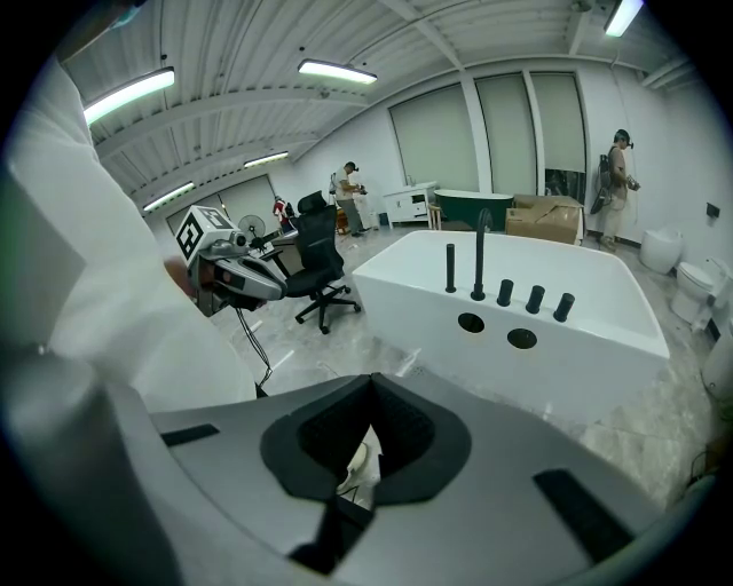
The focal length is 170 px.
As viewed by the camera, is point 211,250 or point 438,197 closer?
point 211,250

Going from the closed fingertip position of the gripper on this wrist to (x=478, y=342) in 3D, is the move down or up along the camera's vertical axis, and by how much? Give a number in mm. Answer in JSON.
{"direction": "down", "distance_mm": 159}

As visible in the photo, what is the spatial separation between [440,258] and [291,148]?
559.6cm

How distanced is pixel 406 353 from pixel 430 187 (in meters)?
3.02

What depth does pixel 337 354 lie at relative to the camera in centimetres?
124.7

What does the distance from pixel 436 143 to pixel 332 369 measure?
3.93 metres

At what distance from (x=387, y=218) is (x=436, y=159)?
5.560ft

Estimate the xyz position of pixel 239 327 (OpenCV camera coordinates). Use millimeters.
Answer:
(-1700, 471, 1927)

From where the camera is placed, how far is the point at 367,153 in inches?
134.17

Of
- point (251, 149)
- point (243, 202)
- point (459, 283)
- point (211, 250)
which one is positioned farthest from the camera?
point (243, 202)

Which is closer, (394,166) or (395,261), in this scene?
(395,261)

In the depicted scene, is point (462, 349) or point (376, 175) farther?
point (376, 175)

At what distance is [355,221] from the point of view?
3902mm

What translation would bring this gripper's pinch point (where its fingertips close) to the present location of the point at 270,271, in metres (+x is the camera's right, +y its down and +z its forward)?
(-0.143, -0.083, 0.133)

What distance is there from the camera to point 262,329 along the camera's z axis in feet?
5.84

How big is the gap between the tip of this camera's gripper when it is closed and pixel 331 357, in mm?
1237

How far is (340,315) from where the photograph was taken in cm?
162.9

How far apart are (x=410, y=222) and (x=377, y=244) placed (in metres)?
1.26

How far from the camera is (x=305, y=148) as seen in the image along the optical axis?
13.909ft

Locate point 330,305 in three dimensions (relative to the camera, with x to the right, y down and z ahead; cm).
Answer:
(-42.5, 14.1, 182.1)

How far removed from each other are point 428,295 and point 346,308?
44.37 inches

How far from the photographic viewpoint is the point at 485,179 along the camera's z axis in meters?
2.36

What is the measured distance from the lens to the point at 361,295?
108.3 cm

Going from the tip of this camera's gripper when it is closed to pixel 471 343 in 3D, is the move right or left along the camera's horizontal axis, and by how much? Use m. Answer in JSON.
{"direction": "right", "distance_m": 0.441}

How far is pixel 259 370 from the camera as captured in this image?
1277 millimetres

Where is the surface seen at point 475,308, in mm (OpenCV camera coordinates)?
(378, 59, 562)

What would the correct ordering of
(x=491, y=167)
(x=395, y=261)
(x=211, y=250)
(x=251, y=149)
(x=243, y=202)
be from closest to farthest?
(x=211, y=250) < (x=395, y=261) < (x=491, y=167) < (x=251, y=149) < (x=243, y=202)
